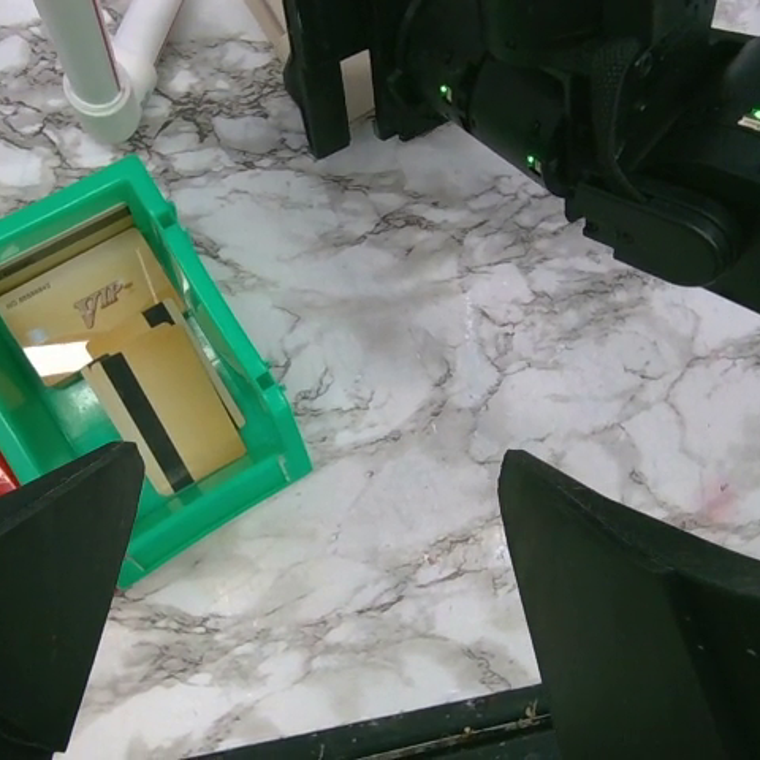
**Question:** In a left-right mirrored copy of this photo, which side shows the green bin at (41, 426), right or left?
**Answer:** Right.

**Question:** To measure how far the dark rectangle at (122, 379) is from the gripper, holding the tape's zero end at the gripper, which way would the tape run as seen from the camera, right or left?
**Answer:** Left.

